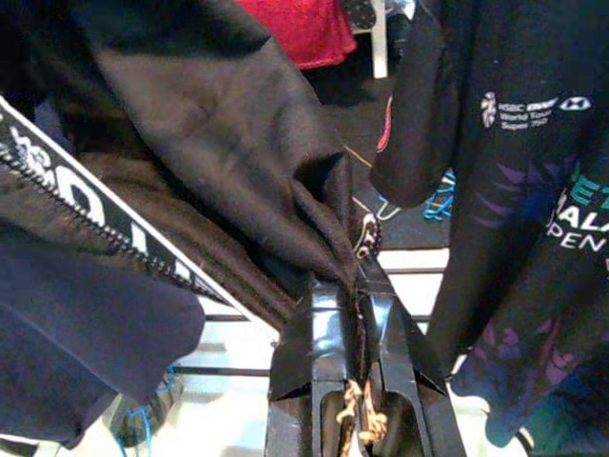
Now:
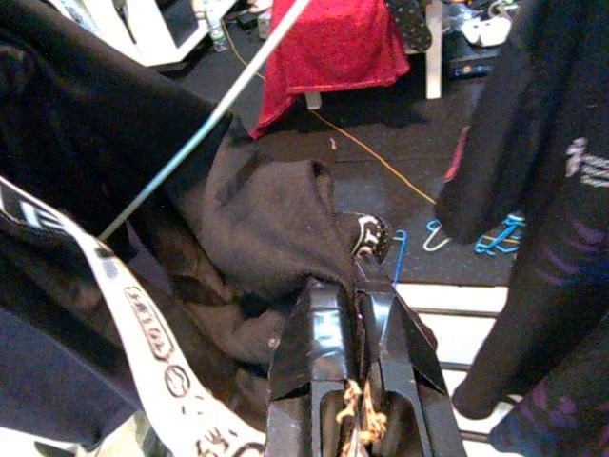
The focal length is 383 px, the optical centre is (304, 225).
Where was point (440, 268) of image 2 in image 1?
[393, 235]
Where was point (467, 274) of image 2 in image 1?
[418, 238]
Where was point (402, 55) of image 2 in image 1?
[349, 33]
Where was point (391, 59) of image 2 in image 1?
[338, 37]
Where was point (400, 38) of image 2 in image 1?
[345, 16]
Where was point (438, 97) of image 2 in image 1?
[384, 76]
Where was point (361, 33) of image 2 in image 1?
[308, 10]
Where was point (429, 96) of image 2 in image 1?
[376, 75]
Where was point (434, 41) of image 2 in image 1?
[378, 20]
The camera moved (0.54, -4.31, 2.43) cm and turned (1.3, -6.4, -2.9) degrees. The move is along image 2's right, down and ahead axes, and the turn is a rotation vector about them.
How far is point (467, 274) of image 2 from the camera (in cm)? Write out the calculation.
Match in image 1: (418, 238)
Lens distortion: small
Corrected for the turn = (418, 238) rotated by (-1.3, 6.4, 2.9) degrees = (465, 255)
Parallax in y = 255 - 274 = -19 px
Pixels from centre = 255 - 225 = 30 px
Depth = (focal length * move down - pixels from centre * move ahead) / parallax = (383 * (-4.31) - 30 * 2.43) / (-19) = (-1650.73 - 72.9) / (-19) = -1723.63 / (-19) = 90.7 cm
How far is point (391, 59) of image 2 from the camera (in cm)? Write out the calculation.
Match in image 1: (338, 37)
Lens distortion: small
Corrected for the turn = (338, 37) rotated by (-1.3, 6.4, 2.9) degrees = (391, 48)
Parallax in y = 48 - 59 = -11 px
Pixels from centre = 48 - 225 = -177 px
Depth = (focal length * move down - pixels from centre * move ahead) / parallax = (383 * (-4.31) - (-177) * 2.43) / (-11) = (-1650.73 - (-430.11)) / (-11) = -1220.62 / (-11) = 111.0 cm
